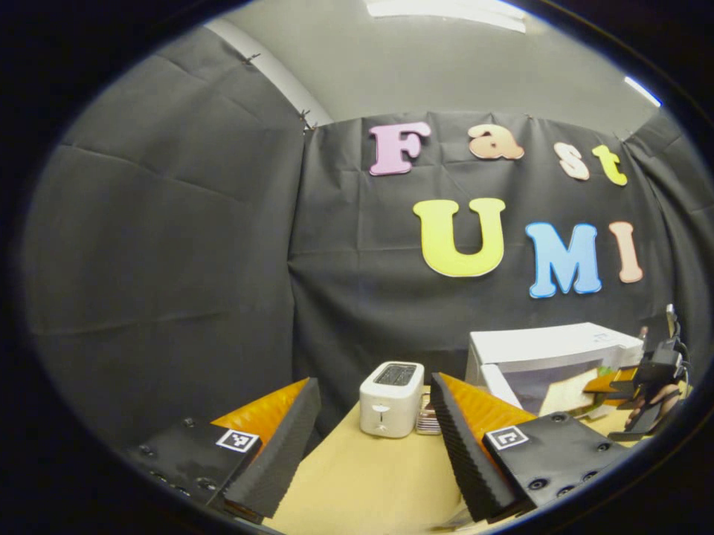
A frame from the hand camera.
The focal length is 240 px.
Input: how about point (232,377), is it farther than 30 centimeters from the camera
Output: Yes.
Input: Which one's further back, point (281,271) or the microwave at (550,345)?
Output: Point (281,271).
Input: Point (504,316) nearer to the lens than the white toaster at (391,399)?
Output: No.
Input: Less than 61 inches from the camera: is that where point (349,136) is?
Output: Yes.
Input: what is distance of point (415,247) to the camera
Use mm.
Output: 831 millimeters.
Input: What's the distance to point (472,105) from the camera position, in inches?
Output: 67.8 inches.
